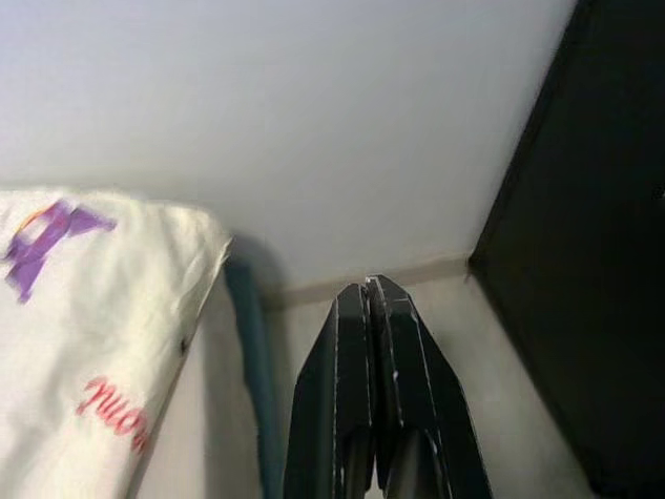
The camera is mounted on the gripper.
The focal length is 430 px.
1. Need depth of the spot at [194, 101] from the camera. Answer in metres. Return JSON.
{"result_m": 0.533}
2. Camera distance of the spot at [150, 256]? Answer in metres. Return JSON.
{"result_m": 0.494}
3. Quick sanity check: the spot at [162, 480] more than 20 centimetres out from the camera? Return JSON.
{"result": true}
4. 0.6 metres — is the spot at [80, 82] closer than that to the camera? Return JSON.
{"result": true}
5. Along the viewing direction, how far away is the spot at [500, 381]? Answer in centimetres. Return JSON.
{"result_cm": 84.5}
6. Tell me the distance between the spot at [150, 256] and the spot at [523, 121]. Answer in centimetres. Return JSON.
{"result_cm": 57.3}
